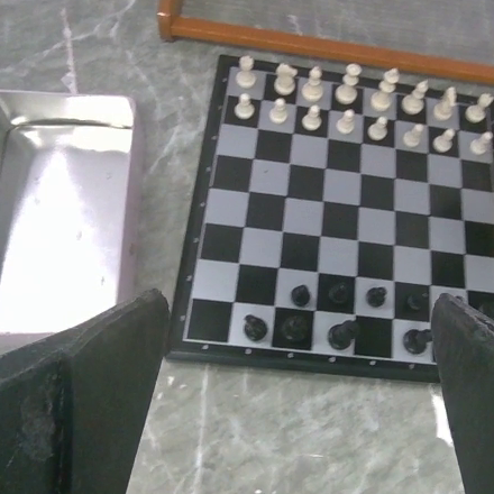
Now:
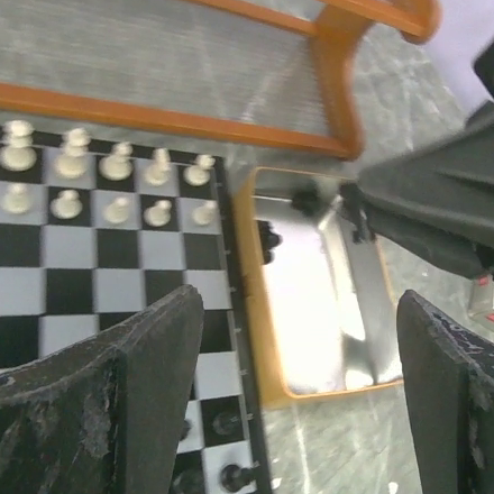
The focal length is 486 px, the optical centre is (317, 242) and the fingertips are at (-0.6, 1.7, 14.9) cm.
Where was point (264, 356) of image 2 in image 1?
out of view
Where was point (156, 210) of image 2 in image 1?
[442, 138]
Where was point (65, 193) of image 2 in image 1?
[379, 121]
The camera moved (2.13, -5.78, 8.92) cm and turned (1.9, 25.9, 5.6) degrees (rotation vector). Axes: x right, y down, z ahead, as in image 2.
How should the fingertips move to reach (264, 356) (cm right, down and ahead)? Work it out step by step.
In image 1: out of view, so can't triangulate
Estimated depth ~ 35.4 cm
Right of the camera = (x - centre x) * depth / focal length = (264 - 317) * 35.4 / 486 = -3.9 cm
Down from the camera = (y - centre y) * depth / focal length = (356 - 242) * 35.4 / 486 = 8.3 cm
From the fingertips = (right, down, depth) - fingertips = (-3.9, 8.3, 35.4) - (-0.6, 1.7, 14.9) = (-3.3, 6.6, 20.5) cm
Between the fingers? no
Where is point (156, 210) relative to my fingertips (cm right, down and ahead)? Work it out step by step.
In image 1: (442, 138)
Lens distortion: small
With the camera's turn undone = (442, 138) rotated by (-1.9, -25.9, -5.6) degrees = (209, 155)
Parallax in y = 155 - 210 = -55 px
Pixels from centre = 155 - 242 = -87 px
Depth = (focal length * move down - pixels from centre * move ahead) / parallax = (486 * (-5.78) - (-87) * 8.92) / (-55) = (-2809.08 - (-776.04)) / (-55) = -2033.04 / (-55) = 37.0 cm
Right of the camera = (x - centre x) * depth / focal length = (156 - 317) * 37.0 / 486 = -12.3 cm
Down from the camera = (y - centre y) * depth / focal length = (210 - 242) * 37.0 / 486 = -2.4 cm
From the fingertips = (right, down, depth) - fingertips = (-12.3, -2.4, 37.0) - (-0.6, 1.7, 14.9) = (-11.7, -4.1, 22.1) cm
Between the fingers? no
